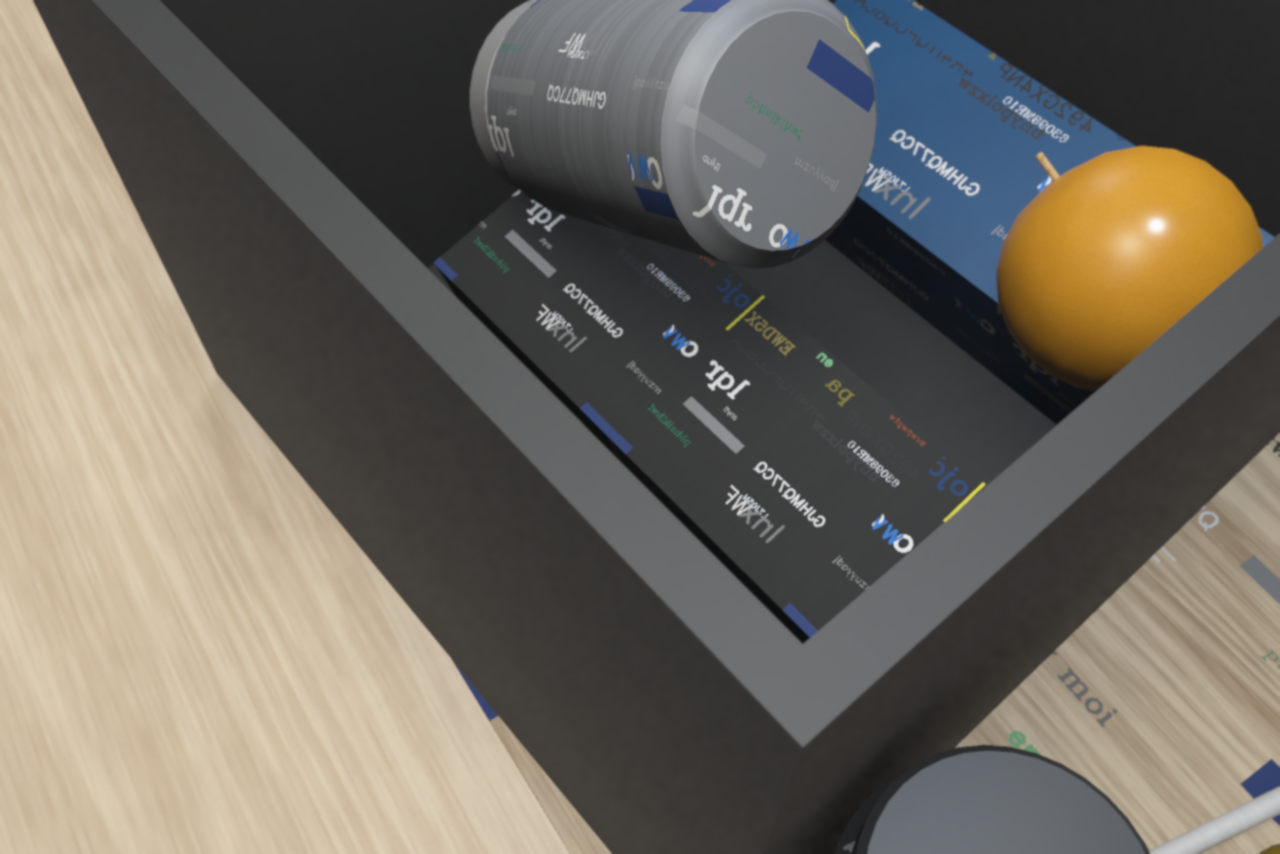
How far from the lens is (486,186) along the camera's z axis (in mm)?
508

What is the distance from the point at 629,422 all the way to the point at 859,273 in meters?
0.18

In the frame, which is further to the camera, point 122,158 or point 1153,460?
point 122,158

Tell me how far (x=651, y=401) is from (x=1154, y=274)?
153mm

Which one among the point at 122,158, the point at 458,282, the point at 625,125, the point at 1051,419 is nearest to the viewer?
the point at 625,125

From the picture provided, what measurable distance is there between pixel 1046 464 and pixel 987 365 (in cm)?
28.5

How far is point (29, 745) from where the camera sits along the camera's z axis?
0.41m

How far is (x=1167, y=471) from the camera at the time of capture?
0.28 metres

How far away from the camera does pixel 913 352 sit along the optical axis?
19.46 inches

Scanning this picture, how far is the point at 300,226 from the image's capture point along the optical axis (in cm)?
24.4

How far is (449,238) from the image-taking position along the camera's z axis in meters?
0.51

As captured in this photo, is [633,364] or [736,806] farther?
[633,364]

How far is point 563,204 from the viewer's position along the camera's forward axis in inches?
14.42

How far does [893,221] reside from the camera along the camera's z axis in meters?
0.44

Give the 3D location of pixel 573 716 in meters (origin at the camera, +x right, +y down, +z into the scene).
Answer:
(-0.017, 0.075, 0.308)

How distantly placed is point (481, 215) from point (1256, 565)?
13.33 inches

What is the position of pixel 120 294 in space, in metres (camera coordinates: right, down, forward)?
(-0.223, -0.057, 0.513)

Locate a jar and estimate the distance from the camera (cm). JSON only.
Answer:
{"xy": [682, 119], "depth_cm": 29.3}
